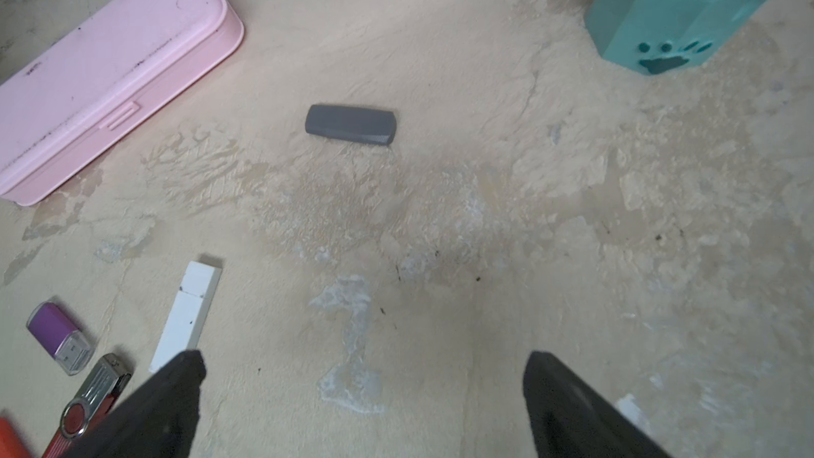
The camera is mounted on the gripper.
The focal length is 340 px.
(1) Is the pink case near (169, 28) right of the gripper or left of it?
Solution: left
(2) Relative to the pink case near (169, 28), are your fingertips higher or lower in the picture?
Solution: lower
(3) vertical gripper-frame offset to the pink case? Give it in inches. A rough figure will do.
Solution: up by 3
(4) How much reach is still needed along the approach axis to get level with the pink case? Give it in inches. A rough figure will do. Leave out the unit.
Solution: 7
